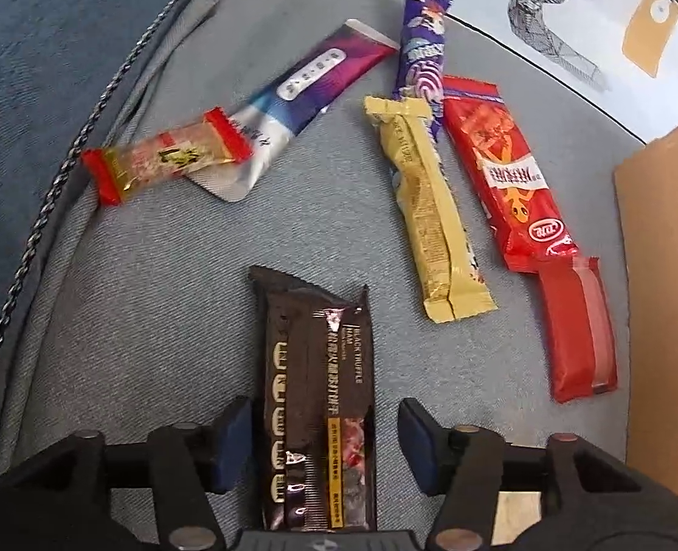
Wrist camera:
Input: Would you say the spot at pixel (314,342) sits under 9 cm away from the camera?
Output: Nope
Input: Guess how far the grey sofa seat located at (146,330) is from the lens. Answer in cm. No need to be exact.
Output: 16 cm
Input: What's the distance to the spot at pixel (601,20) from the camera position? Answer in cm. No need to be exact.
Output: 38 cm
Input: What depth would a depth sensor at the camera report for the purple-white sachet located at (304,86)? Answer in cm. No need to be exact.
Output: 22 cm
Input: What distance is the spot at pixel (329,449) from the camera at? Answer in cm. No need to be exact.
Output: 15 cm
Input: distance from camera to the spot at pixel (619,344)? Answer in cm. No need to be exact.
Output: 25 cm
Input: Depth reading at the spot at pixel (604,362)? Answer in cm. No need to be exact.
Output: 22 cm
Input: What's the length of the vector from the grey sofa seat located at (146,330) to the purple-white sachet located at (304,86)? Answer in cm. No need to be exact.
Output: 14 cm
